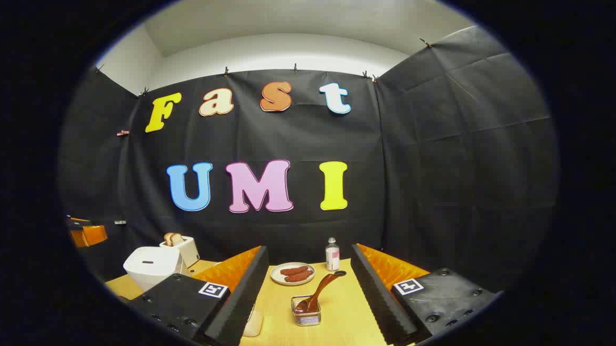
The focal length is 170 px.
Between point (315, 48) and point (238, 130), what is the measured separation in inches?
50.85

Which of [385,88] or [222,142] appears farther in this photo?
[385,88]

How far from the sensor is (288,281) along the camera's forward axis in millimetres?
553

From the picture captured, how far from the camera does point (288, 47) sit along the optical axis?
1.180 meters

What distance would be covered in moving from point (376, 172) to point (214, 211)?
99.9 cm

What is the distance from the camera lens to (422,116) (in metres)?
0.760

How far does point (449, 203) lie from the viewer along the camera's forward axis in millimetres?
578

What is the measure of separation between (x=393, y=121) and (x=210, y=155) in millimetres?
1166

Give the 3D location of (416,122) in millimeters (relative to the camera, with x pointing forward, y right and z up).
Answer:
(811, 642, 343)

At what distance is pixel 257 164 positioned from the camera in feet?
2.876

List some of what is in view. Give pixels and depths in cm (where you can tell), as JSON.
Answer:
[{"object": "small wire chopstick holder", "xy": [307, 311]}, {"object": "rice cooker", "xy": [151, 267]}, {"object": "wooden spoon", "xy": [319, 289]}, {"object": "plate", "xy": [292, 273], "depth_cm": 62.4}]

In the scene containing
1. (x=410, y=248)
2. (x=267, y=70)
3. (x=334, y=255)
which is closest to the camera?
(x=334, y=255)

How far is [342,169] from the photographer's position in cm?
96.7

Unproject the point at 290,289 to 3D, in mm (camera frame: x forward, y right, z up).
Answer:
(506, -69, -514)

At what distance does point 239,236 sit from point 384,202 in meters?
0.904

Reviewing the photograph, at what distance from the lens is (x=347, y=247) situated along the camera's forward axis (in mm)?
909

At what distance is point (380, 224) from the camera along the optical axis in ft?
3.180

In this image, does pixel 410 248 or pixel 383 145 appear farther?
pixel 383 145
